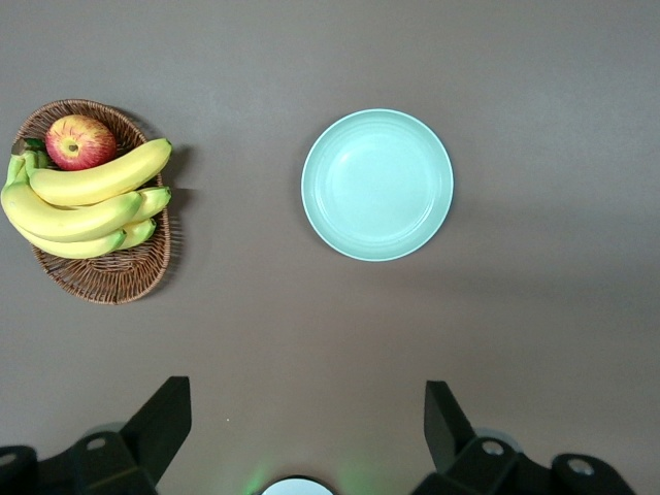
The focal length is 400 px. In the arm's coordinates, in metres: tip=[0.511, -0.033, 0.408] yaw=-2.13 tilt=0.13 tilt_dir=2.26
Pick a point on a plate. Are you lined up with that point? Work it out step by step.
Plate: pixel (378, 185)
Going straight down, the gripper lands at: (337, 236)
Offset right in the image ≈ 0.059 m
Offset up in the image ≈ 0.069 m
Image right, in the arm's axes = (cos(yaw), sin(yaw)) = (cos(-2.13), sin(-2.13)) = (-0.531, -0.848)
Image up, in the arm's axes = (-sin(yaw), cos(yaw)) = (0.848, -0.531)
Move = offset right × image right + offset up × image up = 0.059 × (-0.531, -0.848) + 0.069 × (0.848, -0.531) = (0.027, -0.087) m
New position = tip + move = (0.511, -0.033) + (0.027, -0.087) = (0.538, -0.120) m
Length of the move = √(0.027² + (-0.087)²) = 0.091 m
Lined up (within 0.02 m)? 0.091 ≥ 0.02, so no
